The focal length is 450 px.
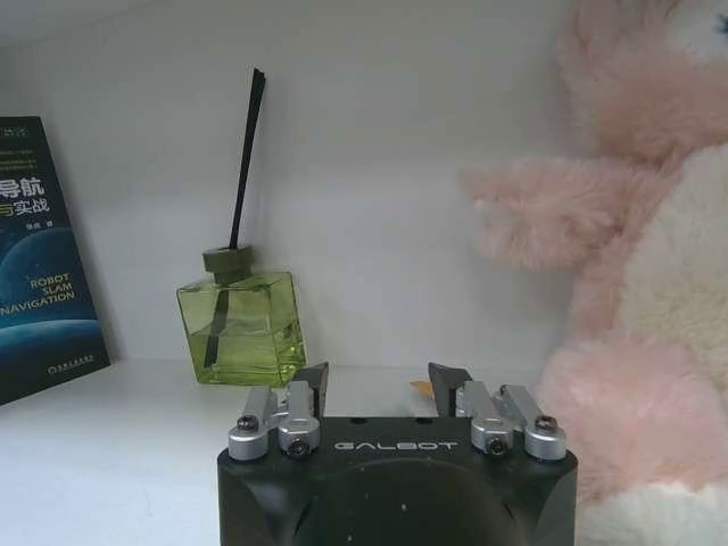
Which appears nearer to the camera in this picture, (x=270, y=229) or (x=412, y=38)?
(x=412, y=38)

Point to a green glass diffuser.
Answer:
(241,324)

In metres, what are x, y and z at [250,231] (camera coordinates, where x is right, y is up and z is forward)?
(-0.090, 0.037, 0.370)

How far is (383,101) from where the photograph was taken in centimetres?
30.6

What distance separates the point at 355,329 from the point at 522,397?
210 millimetres

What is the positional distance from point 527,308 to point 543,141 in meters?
0.111

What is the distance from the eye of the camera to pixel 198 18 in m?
0.335

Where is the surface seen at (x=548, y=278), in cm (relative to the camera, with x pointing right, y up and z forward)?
(12.8, -0.1, 29.9)

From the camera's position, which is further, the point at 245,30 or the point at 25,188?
the point at 25,188

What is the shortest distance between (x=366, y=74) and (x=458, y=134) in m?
0.076

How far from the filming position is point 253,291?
33.5 cm

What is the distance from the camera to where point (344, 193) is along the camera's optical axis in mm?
333

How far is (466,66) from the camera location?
0.283 m

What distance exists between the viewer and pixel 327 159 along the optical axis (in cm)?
33.0

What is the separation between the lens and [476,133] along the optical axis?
0.292 meters

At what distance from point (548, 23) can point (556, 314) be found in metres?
0.181

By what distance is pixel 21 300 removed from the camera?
40.4 centimetres

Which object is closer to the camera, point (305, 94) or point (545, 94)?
point (545, 94)
